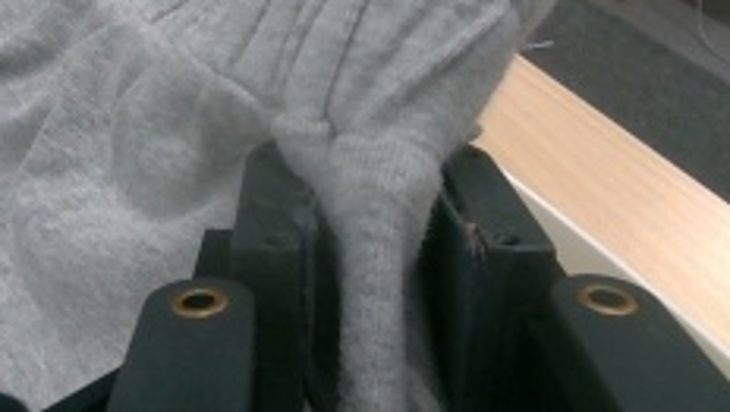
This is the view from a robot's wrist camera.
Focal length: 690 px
Q1. depth from camera for the spot at pixel (x=20, y=26)
I need it in inches.
A1. around 6.3 inches

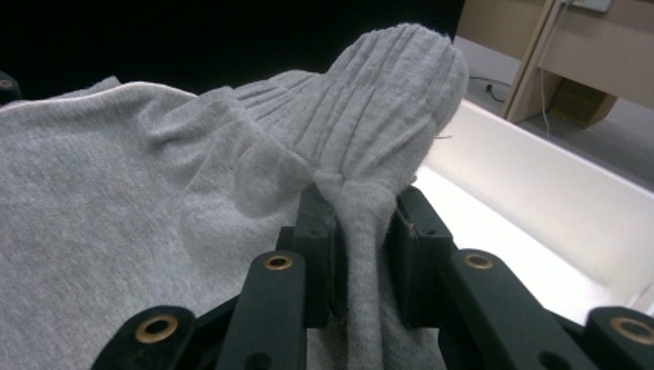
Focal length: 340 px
Q2. depth from camera for the grey shorts seen at (x=155, y=201)
I need it in inches.
A2. around 6.5 inches

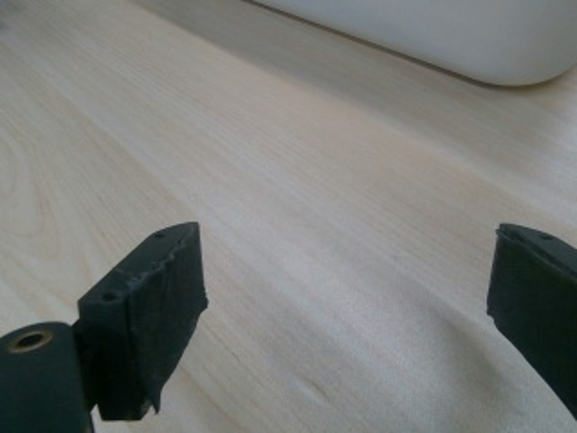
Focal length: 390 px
Q3. depth from camera for the tub seen at (x=471, y=44)
I need it in inches.
A3. around 6.2 inches

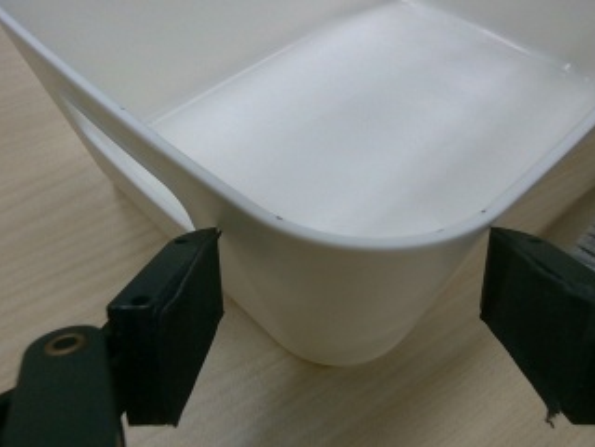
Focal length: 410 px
Q4. depth from camera for the bin seen at (x=372, y=131)
I need it in inches.
A4. around 8.7 inches

